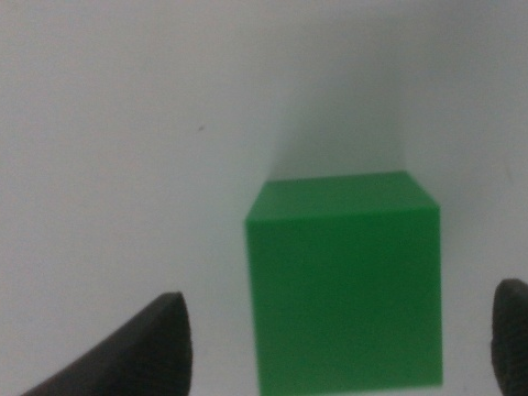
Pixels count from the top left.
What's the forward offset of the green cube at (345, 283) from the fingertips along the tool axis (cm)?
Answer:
1.1 centimetres
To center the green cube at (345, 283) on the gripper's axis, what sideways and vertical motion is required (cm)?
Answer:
right: 0.1 centimetres, up: 0.6 centimetres
